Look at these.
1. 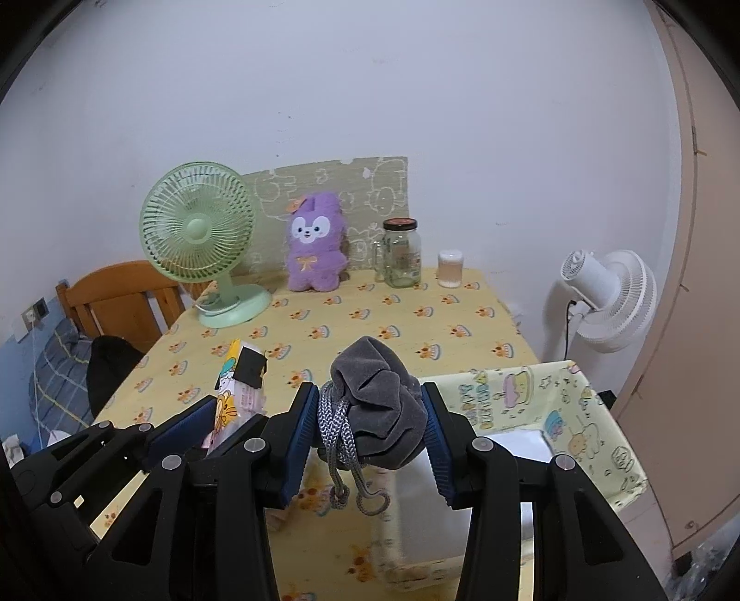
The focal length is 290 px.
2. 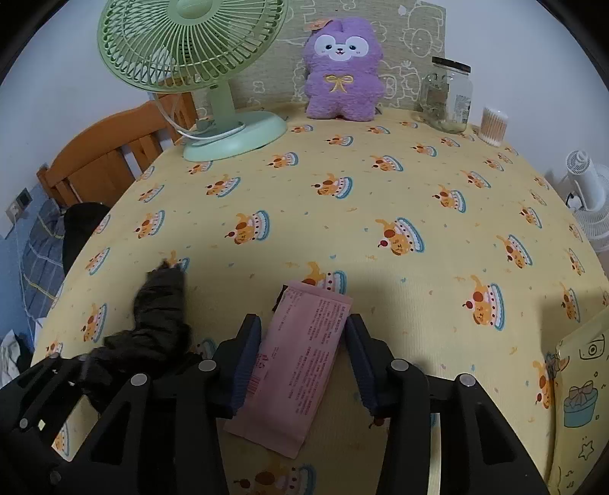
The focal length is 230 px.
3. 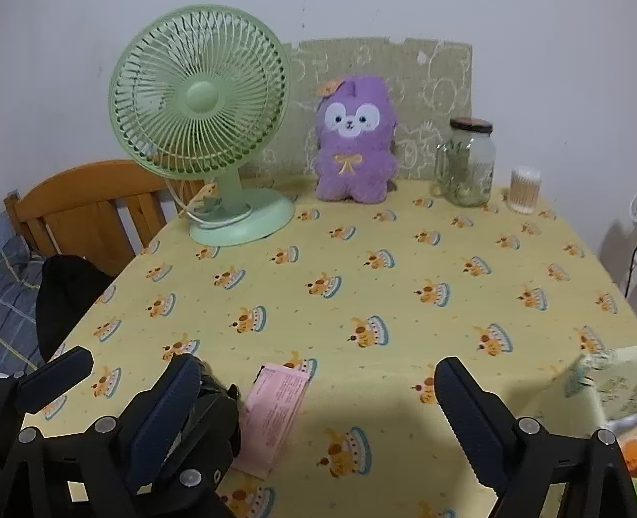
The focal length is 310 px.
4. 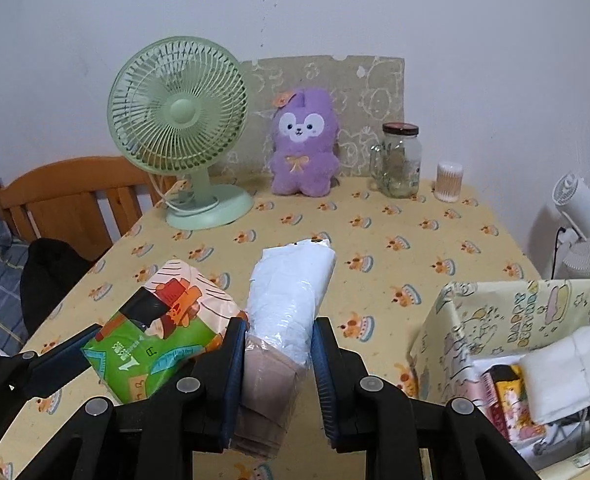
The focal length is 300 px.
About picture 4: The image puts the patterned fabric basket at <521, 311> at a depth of 19.6 centimetres.
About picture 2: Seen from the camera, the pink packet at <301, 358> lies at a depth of 10.9 centimetres.
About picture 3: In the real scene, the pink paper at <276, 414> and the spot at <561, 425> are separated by 20.4 centimetres, point to point.
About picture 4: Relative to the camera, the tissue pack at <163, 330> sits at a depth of 11.9 centimetres.
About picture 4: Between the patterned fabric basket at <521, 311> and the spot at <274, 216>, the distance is 41.5 centimetres.
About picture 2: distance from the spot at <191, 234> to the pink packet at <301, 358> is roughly 14.4 centimetres
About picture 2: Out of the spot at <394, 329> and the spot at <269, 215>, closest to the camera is the spot at <394, 329>.
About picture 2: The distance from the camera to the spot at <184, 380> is 6.6 centimetres.
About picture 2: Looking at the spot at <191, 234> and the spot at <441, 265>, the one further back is the spot at <191, 234>.
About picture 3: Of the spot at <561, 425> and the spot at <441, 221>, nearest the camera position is the spot at <561, 425>.
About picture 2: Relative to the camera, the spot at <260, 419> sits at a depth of 9.3 centimetres.
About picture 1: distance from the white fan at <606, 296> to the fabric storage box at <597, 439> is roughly 55.6 centimetres
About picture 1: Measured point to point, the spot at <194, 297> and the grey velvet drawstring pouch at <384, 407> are 80.5 centimetres apart.
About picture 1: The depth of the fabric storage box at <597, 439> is 16.3 centimetres.
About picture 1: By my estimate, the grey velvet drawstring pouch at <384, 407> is 10.2 centimetres from the camera.
